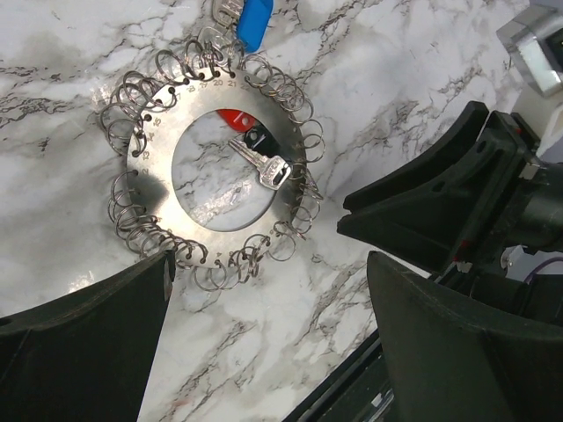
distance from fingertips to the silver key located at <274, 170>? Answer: about 12.8 centimeters
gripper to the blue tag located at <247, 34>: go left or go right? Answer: left
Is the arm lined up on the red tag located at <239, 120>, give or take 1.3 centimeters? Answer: no
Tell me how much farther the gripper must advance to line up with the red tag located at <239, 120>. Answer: about 12.8 centimeters
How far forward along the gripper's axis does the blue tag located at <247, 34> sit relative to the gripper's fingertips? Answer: about 16.5 centimeters
